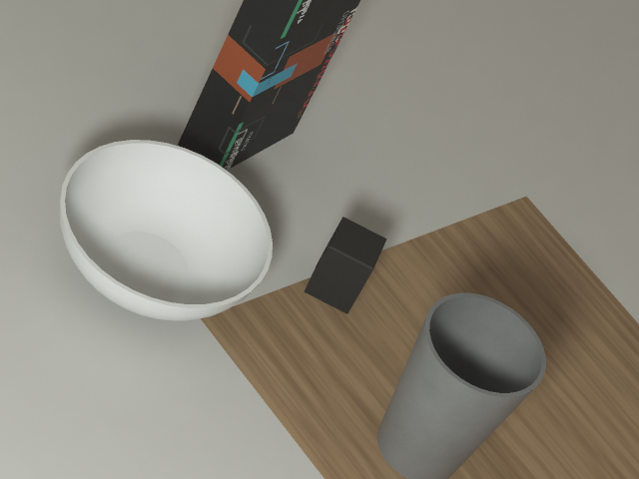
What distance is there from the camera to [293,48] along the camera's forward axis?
1.468 meters

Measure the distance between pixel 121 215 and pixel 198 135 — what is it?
3.65 inches

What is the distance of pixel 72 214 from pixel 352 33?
351mm

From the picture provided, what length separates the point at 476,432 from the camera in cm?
136.7

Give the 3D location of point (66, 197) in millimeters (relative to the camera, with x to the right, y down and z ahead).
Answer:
(-162, -27, 1417)

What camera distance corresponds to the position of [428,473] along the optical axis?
140.4cm

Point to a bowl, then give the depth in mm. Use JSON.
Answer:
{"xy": [163, 230], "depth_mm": 1473}

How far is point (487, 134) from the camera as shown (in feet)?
5.480

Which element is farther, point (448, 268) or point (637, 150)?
point (637, 150)

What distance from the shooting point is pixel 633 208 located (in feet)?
5.494

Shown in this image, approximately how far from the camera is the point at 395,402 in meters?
1.393

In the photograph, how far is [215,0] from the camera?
165.9 cm

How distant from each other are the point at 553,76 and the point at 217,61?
14.42 inches

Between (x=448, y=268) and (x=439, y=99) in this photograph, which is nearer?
(x=448, y=268)

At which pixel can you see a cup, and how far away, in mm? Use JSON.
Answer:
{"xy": [448, 406], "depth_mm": 1349}

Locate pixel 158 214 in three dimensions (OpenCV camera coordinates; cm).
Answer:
(-10.8, -1.7, 147.7)

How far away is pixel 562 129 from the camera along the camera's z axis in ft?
5.600

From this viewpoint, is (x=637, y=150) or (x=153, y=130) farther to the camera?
(x=637, y=150)

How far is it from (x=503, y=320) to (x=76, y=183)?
28.9cm
